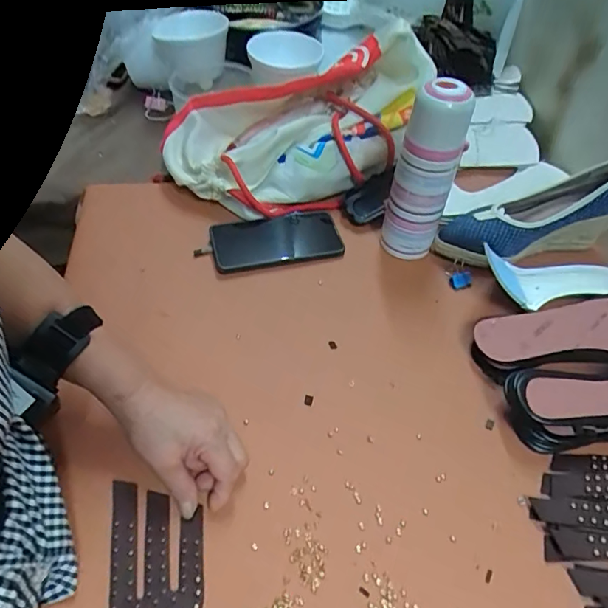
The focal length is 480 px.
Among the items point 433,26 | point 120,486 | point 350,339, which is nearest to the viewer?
point 120,486

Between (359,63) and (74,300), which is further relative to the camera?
(359,63)

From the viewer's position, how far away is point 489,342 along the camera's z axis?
492 mm

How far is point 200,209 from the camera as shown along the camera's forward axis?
0.634 m

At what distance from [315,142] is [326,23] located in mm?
559

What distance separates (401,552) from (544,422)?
0.169 meters

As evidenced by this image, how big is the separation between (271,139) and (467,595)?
0.529 metres

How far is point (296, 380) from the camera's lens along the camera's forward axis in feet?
1.585

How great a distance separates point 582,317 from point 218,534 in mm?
419

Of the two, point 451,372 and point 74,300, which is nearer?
point 74,300

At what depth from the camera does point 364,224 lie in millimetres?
633

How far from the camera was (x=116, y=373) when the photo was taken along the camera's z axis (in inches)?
15.16

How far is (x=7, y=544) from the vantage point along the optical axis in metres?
0.298

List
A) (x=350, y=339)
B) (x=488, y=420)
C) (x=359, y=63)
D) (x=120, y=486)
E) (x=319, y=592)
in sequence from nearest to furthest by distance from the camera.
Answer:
(x=319, y=592)
(x=120, y=486)
(x=488, y=420)
(x=350, y=339)
(x=359, y=63)

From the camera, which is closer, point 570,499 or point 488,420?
point 570,499

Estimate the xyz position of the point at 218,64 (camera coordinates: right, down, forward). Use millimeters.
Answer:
(-149, -418, 833)

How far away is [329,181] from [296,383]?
0.289 metres

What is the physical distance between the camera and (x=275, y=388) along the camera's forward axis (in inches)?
18.88

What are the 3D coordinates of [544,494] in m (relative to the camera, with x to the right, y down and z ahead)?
(0.211, 0.167, 0.418)

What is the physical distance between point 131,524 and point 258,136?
467 mm

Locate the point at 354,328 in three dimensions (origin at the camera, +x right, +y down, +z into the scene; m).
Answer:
(0.056, 0.027, 0.528)

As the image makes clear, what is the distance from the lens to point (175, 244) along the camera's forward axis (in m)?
0.600

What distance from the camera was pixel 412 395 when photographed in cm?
47.0
